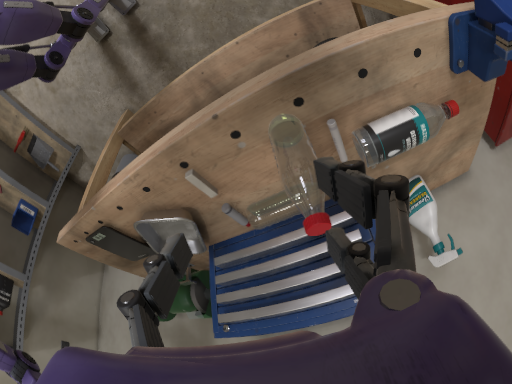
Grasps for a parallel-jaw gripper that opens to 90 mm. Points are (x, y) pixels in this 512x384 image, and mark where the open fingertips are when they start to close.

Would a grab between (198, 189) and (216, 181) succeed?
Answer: Yes

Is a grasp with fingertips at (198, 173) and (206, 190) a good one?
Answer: No

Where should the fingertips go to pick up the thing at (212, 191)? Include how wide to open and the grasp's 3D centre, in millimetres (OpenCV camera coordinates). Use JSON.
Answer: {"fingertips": [[192, 187], [213, 176]], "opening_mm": 56, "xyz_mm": [-111, -20, 452]}

